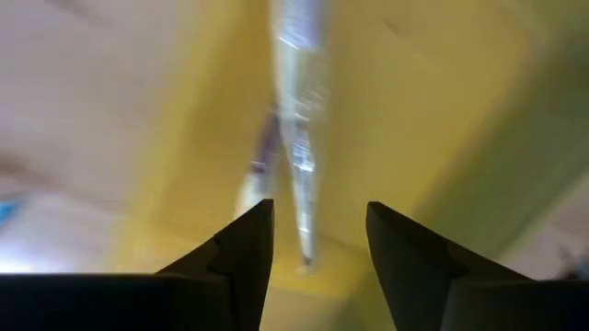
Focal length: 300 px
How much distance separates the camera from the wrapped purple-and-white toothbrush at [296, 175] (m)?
Around 0.203 m.

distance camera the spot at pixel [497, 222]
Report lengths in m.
Around 0.205 m.

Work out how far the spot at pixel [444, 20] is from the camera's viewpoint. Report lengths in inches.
Around 6.9 in.

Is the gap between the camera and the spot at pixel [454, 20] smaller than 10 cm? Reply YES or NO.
NO.

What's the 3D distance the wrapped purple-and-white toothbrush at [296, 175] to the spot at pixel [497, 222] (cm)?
Around 14.3 cm.

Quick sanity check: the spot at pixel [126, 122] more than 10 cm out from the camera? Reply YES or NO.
YES.

